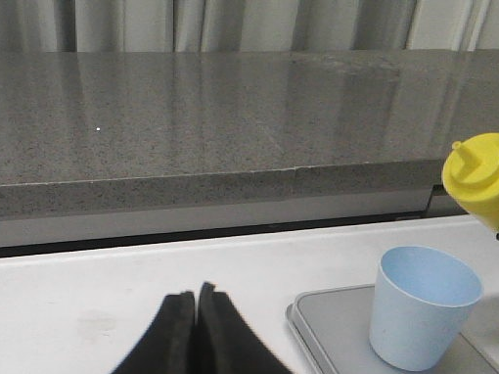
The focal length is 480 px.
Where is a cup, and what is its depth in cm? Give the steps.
Pixel: (422, 318)
Edges: (388, 362), (444, 251)
Size in pixels = √((444 - 388)² + (362 - 251)²) = 124 px
True size ≈ 10.1 cm
Distance from the camera = focal length × true size / size in pixels = 480 × 10.1 / 124 = 39.1 cm
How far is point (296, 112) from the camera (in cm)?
75.9
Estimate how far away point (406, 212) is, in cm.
68.0
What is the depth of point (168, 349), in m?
0.091
